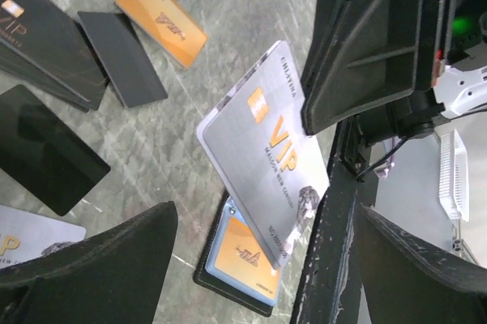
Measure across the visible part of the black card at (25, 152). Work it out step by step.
Actual size ≈ 5.2 cm
Edges: (6, 173), (58, 118)
Apparent size = √((58 - 6)² + (173 - 118)²) = 76 px
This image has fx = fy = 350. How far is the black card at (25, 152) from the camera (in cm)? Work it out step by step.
Distance = focal length × actual size / apparent size = 350 × 5.2 / 76 = 23.9 cm
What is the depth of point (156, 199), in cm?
30.3
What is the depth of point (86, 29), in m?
0.283
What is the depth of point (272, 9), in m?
0.510
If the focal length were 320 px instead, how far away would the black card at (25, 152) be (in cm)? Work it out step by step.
Distance = focal length × actual size / apparent size = 320 × 5.2 / 76 = 21.9 cm
